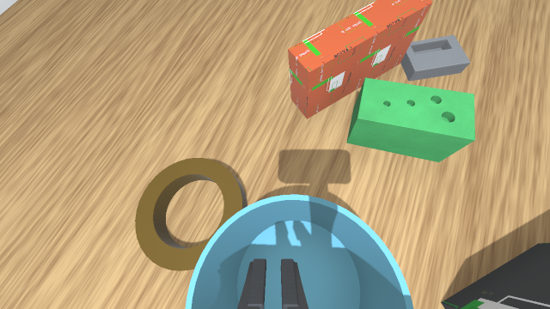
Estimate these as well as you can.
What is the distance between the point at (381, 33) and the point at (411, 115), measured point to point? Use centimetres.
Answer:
8.6 cm
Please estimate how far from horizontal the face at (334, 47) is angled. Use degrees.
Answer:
0°
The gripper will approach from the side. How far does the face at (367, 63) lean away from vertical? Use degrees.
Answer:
0°
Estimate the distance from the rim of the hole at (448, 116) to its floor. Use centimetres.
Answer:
0.9 cm
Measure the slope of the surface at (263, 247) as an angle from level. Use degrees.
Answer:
0°
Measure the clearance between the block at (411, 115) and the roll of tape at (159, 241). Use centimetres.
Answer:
13.3 cm
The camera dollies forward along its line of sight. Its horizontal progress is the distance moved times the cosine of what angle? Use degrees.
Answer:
67°
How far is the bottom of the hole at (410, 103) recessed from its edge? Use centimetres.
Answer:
0.6 cm
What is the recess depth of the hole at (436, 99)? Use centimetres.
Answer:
0.8 cm
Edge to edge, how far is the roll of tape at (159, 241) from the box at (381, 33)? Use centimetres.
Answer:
11.4 cm
